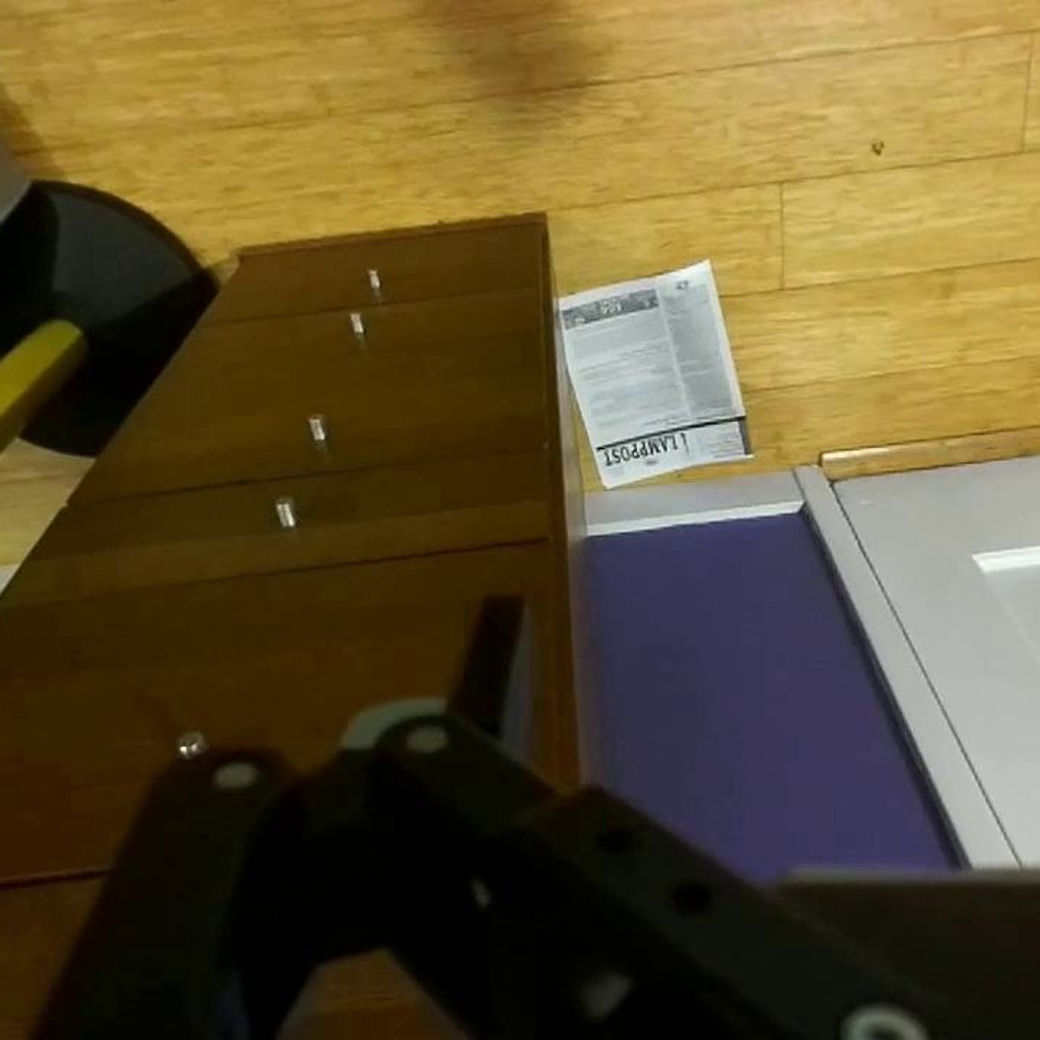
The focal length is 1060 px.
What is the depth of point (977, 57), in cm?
123.6
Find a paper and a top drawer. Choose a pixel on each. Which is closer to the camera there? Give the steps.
Paper: at (643, 337), depth ≈ 137.5 cm
Top drawer: at (412, 265), depth ≈ 116.8 cm
Compare the depths: 116.8 < 137.5
Closer to the camera: top drawer
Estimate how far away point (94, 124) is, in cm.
119.8
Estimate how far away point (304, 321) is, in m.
1.046
